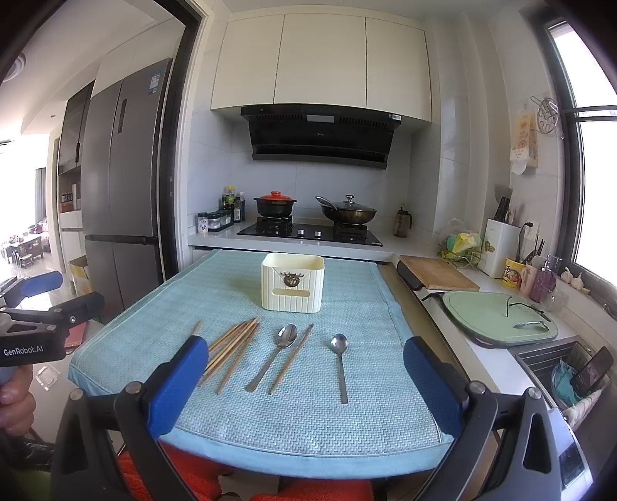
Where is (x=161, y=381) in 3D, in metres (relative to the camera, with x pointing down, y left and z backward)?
(0.044, 0.055, -0.071)

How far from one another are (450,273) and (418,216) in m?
0.622

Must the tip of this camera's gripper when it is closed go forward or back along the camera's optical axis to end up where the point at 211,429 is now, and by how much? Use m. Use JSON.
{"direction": "forward", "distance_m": 0.138}

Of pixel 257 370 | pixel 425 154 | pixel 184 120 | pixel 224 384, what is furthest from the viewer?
pixel 425 154

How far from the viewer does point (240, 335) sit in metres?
0.497

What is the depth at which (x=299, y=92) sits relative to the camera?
3.295ft

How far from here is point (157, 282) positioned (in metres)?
1.144

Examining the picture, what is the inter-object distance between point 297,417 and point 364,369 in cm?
17.5

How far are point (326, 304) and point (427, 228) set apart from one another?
2.662ft

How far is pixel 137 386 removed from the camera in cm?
6.4

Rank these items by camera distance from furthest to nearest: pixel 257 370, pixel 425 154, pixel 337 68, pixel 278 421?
pixel 425 154, pixel 337 68, pixel 257 370, pixel 278 421

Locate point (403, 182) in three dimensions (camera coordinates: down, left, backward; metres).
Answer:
(-0.578, -0.673, -1.449)

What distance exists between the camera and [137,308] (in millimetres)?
544

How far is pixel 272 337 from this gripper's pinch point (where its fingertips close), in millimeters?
402

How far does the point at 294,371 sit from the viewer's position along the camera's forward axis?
0.412 metres

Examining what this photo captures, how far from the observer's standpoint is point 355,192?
1510 mm

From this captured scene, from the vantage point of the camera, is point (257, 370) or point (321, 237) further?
point (321, 237)

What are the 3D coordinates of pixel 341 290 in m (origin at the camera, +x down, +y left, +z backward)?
(0.077, -0.117, -0.764)

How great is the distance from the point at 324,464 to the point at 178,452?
0.688 ft

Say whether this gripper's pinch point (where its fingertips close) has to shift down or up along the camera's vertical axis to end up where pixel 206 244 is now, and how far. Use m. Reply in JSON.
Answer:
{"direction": "up", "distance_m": 0.148}

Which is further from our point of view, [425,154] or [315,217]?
[315,217]

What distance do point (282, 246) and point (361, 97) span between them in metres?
0.897

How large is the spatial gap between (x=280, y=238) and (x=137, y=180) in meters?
0.862

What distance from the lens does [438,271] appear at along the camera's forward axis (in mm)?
759

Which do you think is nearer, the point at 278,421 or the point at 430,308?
the point at 278,421

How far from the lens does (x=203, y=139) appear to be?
1086mm

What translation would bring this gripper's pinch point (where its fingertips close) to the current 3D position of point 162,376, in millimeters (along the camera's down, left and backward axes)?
(7, 57, 56)
